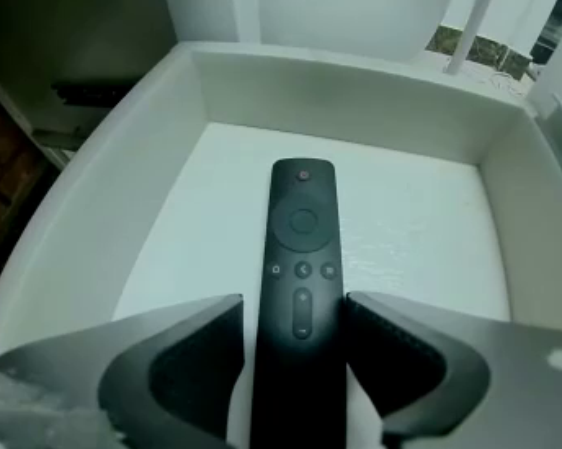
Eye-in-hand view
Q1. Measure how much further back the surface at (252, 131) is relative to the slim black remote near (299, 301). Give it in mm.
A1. ~40 mm.

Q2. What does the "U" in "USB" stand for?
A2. Universal

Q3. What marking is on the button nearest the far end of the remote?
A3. It has a small reddish power symbol on it.

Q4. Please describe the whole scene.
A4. A slim black remote lies in a white, shallow container with raised sides. Two dark gripper fingers reach in from the bottom corners, one on each side of the remote. The area beyond the container is partly dark on the left and brighter on the right.

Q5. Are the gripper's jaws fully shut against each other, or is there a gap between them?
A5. There is a gap between them

